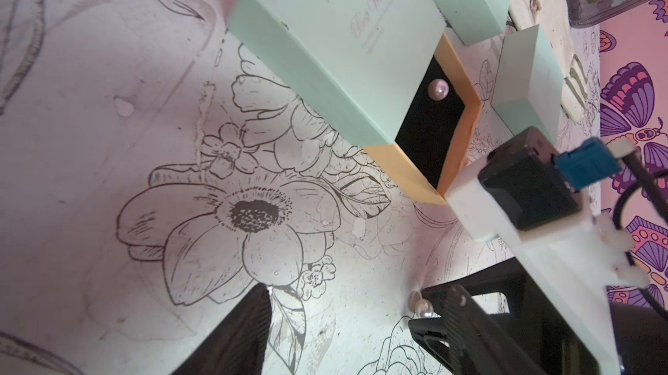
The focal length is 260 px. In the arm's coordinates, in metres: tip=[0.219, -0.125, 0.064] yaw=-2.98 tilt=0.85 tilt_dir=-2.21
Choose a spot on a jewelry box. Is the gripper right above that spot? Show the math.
Jewelry box: at (334, 24)
Spot straight below the gripper: (290, 259)
Error right in the picture ≈ 0.001 m
Error up in the picture ≈ 0.106 m
Picture right, in the arm's axes = (cos(yaw), sin(yaw)) = (cos(-2.98), sin(-2.98)) = (-0.987, -0.161)
Picture up, in the arm's axes = (-sin(yaw), cos(yaw)) = (0.161, -0.987)
Move = error right × picture right + error up × picture up = 0.001 × (-0.987, -0.161) + 0.106 × (0.161, -0.987) = (0.016, -0.105) m
Target = tip + move = (0.219, -0.125) + (0.016, -0.105) = (0.235, -0.230) m
Length of the move = √(0.016² + (-0.105)²) = 0.106 m
Lined up (within 0.02 m)? 0.106 ≥ 0.02, so no
